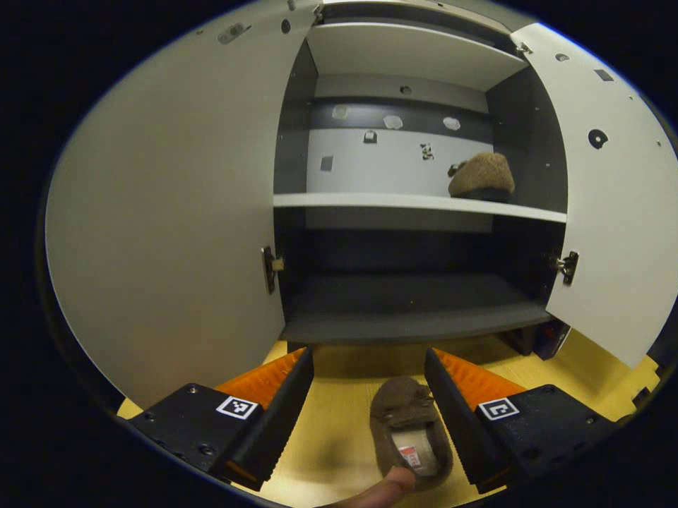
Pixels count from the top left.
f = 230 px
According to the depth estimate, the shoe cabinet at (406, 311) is 12 inches from the camera.
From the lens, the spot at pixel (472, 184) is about 11 inches away.
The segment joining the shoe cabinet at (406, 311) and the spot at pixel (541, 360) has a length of 12 inches.
